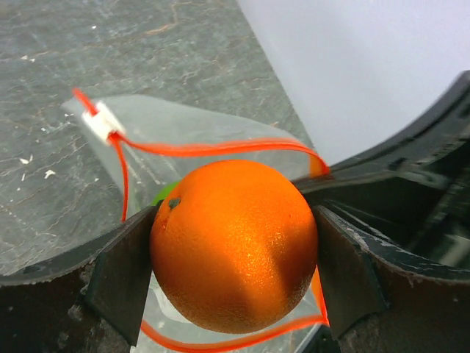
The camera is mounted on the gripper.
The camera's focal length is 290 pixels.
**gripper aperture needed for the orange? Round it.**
7 cm

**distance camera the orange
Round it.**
10 cm

